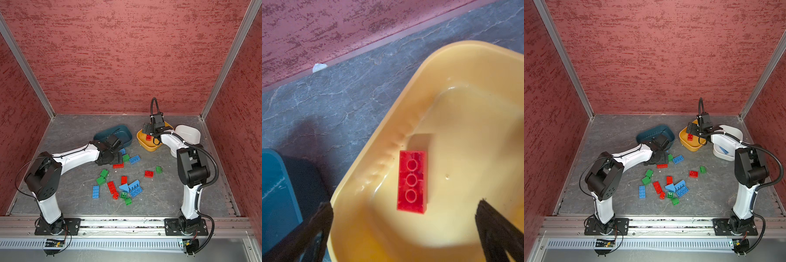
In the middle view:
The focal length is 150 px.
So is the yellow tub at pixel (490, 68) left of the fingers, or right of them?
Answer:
right
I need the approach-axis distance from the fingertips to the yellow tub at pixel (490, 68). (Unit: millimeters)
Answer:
100
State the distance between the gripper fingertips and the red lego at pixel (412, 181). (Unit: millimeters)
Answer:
79
